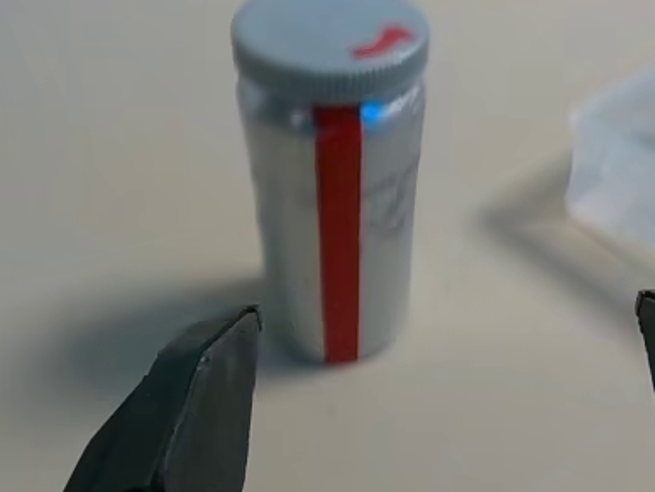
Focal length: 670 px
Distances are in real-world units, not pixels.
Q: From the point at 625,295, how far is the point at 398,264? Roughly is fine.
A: 10 cm
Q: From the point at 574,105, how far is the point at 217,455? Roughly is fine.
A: 32 cm
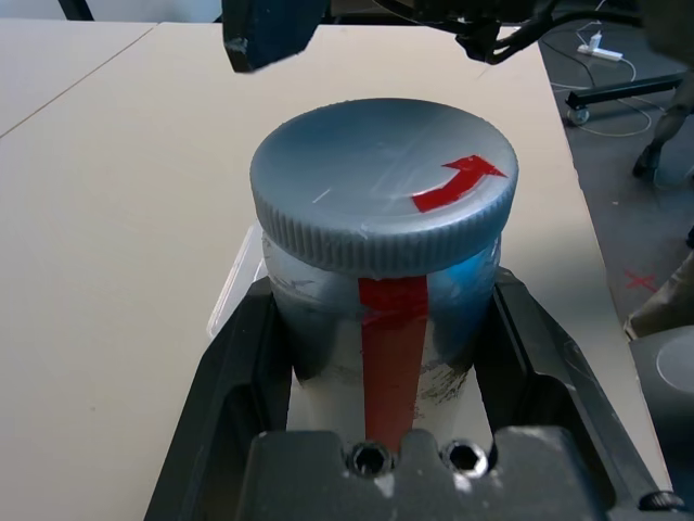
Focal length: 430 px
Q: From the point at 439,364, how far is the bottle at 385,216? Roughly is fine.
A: 4 cm
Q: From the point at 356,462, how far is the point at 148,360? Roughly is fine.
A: 24 cm
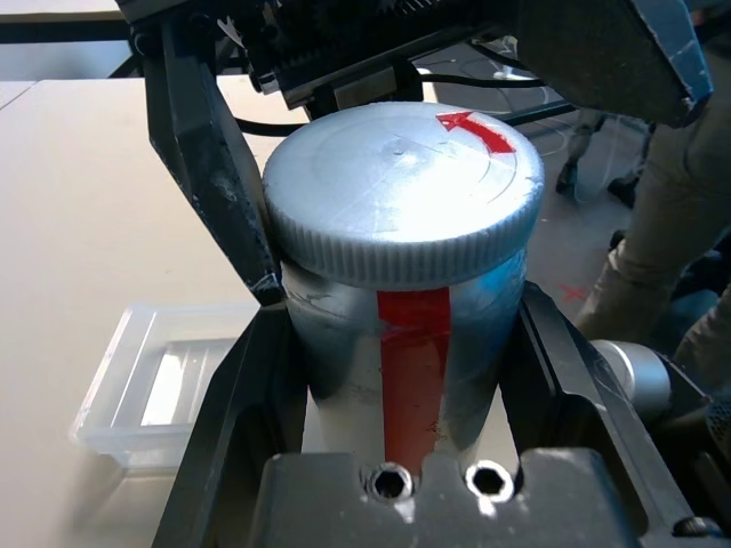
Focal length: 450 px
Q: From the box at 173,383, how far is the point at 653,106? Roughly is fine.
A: 29 cm
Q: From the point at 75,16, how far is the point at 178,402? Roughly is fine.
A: 115 cm
